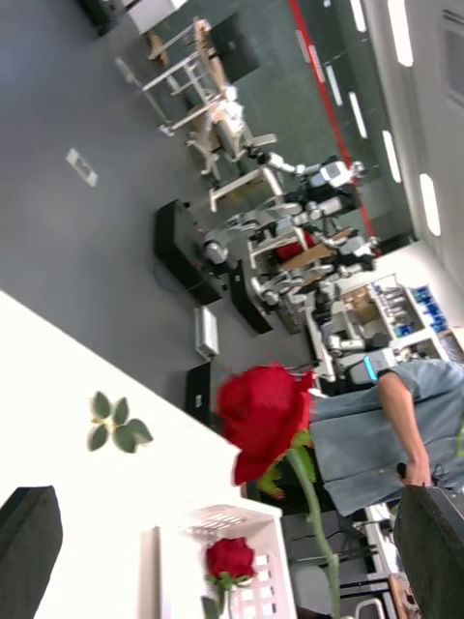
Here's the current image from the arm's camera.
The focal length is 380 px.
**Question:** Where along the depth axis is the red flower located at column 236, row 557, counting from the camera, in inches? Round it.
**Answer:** 25 in

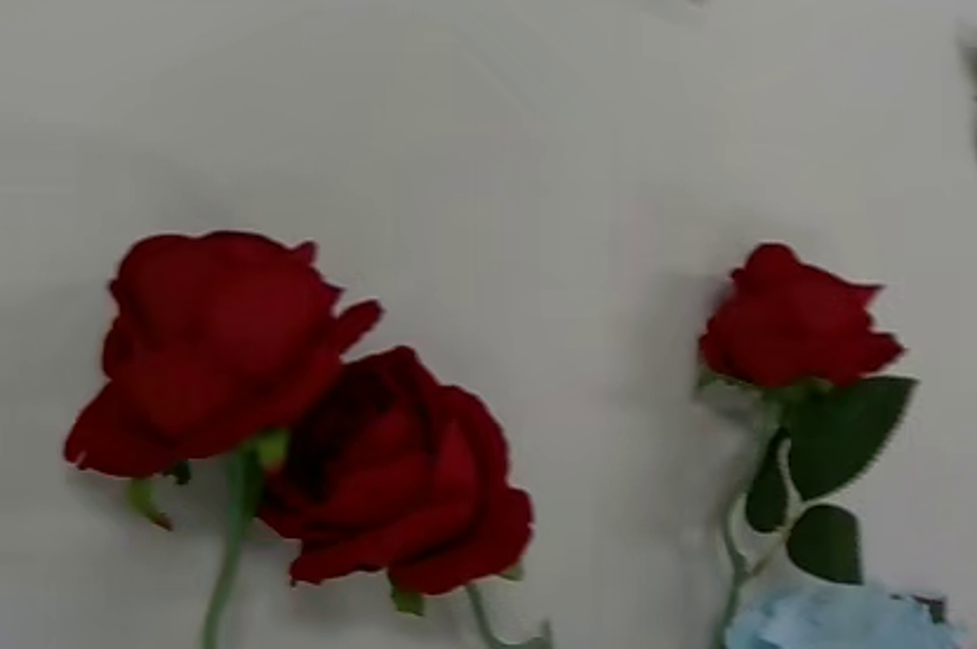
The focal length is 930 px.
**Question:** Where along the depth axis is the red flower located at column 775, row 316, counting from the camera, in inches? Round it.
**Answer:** 16 in

